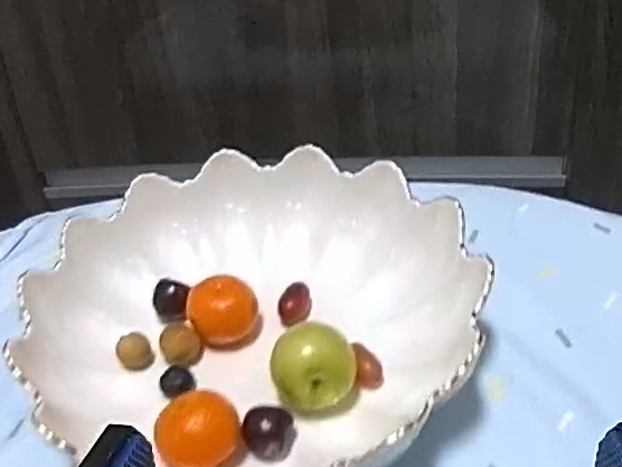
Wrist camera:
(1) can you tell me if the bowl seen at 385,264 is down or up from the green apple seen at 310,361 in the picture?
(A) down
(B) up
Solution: (B) up
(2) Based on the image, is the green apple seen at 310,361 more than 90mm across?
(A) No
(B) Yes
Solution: (A) No
